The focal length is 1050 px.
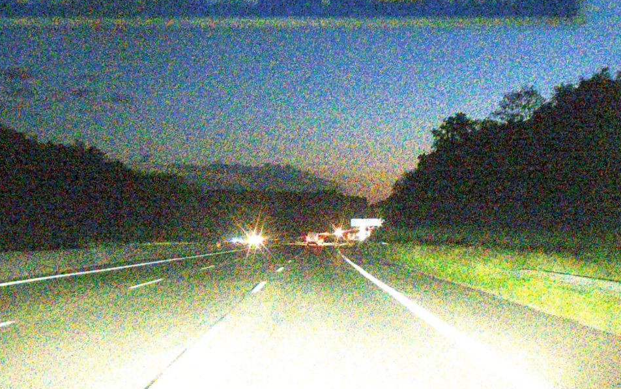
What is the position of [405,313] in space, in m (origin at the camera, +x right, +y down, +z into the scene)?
(1.97, 2.34, 21.63)

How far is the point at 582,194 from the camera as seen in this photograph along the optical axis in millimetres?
36908

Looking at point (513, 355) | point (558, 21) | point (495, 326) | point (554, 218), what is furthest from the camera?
point (554, 218)

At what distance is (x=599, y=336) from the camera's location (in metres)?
17.1

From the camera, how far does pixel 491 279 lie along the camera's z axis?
31732 mm

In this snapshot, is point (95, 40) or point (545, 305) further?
point (545, 305)

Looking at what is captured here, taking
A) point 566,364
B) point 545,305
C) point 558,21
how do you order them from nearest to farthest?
point 566,364
point 558,21
point 545,305

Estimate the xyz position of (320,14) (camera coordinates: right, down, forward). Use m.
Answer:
(0.21, -3.40, 20.96)

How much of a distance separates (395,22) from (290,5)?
2.09 metres

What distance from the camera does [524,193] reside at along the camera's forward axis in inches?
1956

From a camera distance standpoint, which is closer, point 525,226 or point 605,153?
point 605,153

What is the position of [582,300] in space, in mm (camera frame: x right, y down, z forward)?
(5190, 1926, 19923)

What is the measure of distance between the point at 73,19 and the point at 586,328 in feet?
37.1

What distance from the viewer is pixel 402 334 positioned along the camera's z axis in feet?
55.6

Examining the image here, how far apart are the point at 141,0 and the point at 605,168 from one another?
20.2m

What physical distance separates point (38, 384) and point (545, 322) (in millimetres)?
11440

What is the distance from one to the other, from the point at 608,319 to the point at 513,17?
6.06 metres

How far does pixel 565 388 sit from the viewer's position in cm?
1094

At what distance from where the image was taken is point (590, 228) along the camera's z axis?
36.6 meters

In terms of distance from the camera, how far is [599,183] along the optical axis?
3473cm

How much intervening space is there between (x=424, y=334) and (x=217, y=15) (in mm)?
7734

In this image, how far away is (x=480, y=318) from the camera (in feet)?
67.4

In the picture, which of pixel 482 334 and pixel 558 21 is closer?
pixel 482 334
